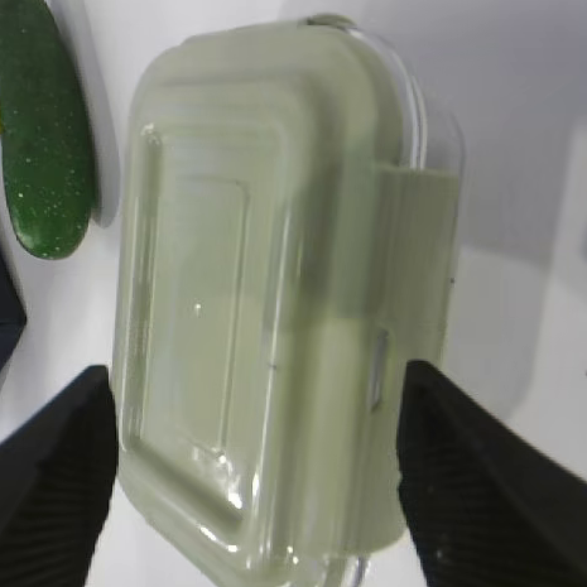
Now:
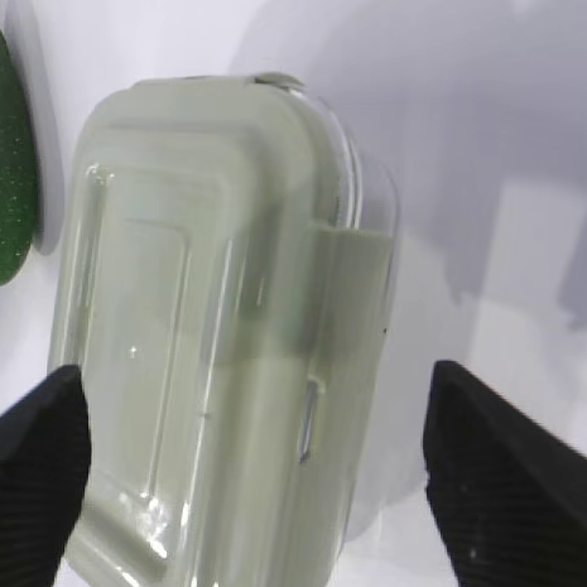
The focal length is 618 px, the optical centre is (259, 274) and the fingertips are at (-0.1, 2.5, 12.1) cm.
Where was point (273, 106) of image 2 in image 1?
[328, 48]
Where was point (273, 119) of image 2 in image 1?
[329, 61]
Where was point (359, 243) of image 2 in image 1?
[424, 183]
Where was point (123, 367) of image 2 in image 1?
[188, 325]
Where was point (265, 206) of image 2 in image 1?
[325, 153]
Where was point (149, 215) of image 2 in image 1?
[206, 171]
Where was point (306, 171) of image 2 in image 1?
[366, 112]
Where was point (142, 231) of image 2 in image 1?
[199, 189]
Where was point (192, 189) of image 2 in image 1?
[249, 141]
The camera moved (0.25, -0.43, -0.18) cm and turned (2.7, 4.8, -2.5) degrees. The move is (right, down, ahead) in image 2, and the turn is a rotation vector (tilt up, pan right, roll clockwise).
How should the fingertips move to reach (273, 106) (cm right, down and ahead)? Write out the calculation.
In image 1: (328, 48)
Lens distortion: small
With the camera's turn undone = (328, 48) rotated by (-2.7, -4.8, 2.5) degrees = (284, 84)
Disparity in y = 84 − 106 = -22 px
Pixels from centre = 84 − 274 = -190 px
Depth = (focal length × move down − pixels from centre × move ahead) / disparity = (618 × (-0.43) − (-190) × (-0.18)) / (-22) = (-265.74 − 34.2) / (-22) = -299.94 / (-22) = 13.6 cm
Right of the camera = (x − centre x) × depth / focal length = (273 − 259) × 13.6 / 618 = 0.3 cm
Down from the camera = (y − centre y) × depth / focal length = (106 − 274) × 13.6 / 618 = -3.7 cm
Offset = (right, down, depth) − fingertips = (0.3, -3.7, 13.6) − (-0.1, 2.5, 12.1) = (0.4, -6.2, 1.5) cm
If I closed now, would that point be between the fingertips? no
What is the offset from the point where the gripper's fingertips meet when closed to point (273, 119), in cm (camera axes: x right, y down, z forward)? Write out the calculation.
In image 1: (329, 61)
Lens distortion: small
With the camera's turn undone = (329, 61) rotated by (-2.7, -4.8, 2.5) degrees = (285, 96)
Disparity in y = 96 − 119 = -23 px
Pixels from centre = 96 − 274 = -178 px
Depth = (focal length × move down − pixels from centre × move ahead) / disparity = (618 × (-0.43) − (-178) × (-0.18)) / (-23) = (-265.74 − 32.04) / (-23) = -297.78 / (-23) = 12.9 cm
Right of the camera = (x − centre x) × depth / focal length = (273 − 259) × 12.9 / 618 = 0.3 cm
Down from the camera = (y − centre y) × depth / focal length = (119 − 274) × 12.9 / 618 = -3.2 cm
Offset = (right, down, depth) − fingertips = (0.3, -3.2, 12.9) − (-0.1, 2.5, 12.1) = (0.4, -5.7, 0.8) cm
If I closed now, would that point be between the fingertips? no
